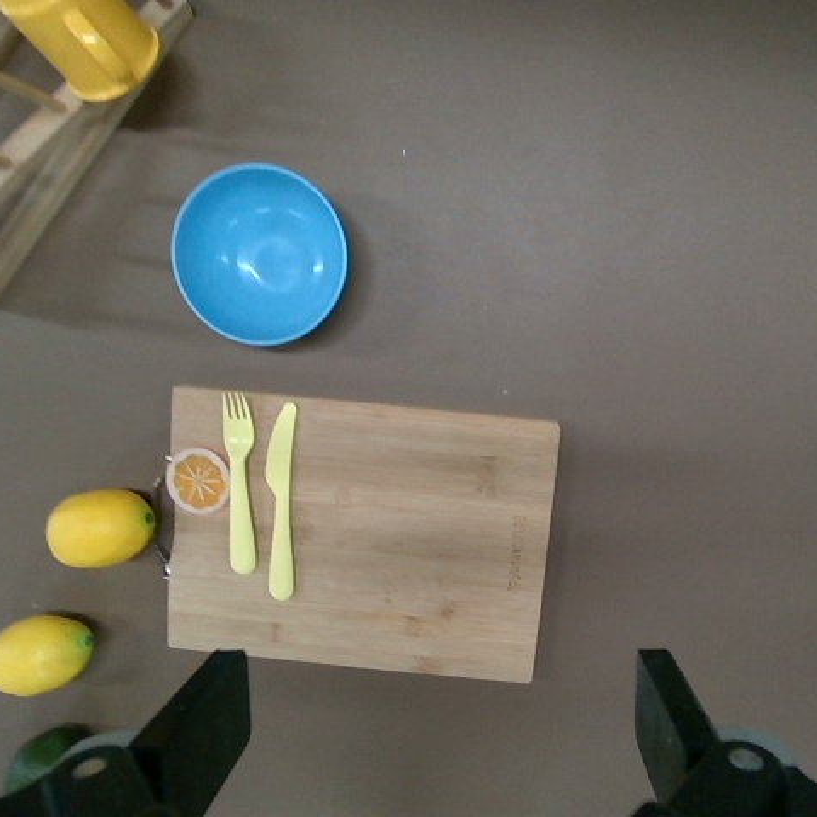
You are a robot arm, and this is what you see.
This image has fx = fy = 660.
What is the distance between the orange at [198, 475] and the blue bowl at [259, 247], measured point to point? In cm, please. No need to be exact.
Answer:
20 cm
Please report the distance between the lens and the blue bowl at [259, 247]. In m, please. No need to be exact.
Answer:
0.54 m
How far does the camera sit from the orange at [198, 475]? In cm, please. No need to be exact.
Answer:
56 cm
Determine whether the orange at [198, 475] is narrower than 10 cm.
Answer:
yes
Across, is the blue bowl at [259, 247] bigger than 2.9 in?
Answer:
yes
